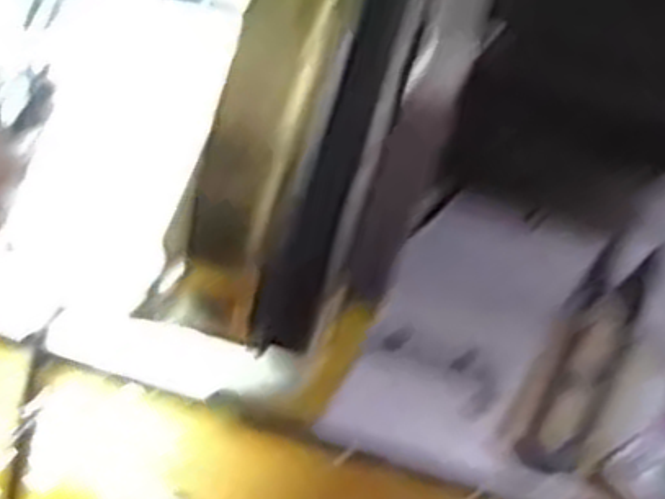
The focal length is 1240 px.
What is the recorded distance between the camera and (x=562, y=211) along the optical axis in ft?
1.580

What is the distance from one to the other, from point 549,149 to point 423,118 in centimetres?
20.1

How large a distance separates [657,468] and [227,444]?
0.146 m

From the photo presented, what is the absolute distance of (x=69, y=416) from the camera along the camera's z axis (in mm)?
440

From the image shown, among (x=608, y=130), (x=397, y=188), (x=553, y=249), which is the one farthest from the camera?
(x=553, y=249)

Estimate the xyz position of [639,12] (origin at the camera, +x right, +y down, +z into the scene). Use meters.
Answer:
(0.101, -0.078, 0.427)

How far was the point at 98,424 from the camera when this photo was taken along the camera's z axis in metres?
0.441

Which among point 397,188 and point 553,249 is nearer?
point 397,188

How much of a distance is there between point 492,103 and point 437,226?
0.050m

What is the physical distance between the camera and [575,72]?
43.8cm

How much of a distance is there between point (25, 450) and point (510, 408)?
17.4 centimetres

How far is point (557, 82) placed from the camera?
17.29 inches

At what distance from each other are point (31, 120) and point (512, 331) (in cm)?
18.6

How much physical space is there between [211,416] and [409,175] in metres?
0.182

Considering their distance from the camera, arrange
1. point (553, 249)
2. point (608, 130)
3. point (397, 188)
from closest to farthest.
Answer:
1. point (397, 188)
2. point (608, 130)
3. point (553, 249)

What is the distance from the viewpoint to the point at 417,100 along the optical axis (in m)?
0.281

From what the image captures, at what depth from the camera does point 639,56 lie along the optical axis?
43.5cm

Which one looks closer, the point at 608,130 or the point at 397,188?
the point at 397,188

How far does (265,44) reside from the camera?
0.300 metres

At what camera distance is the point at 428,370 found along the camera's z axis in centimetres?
44.5

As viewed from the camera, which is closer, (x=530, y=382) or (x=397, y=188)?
(x=397, y=188)

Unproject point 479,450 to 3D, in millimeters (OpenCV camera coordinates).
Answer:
(52, 71, 444)

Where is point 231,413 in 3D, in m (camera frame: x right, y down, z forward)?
(-0.037, 0.059, 0.445)
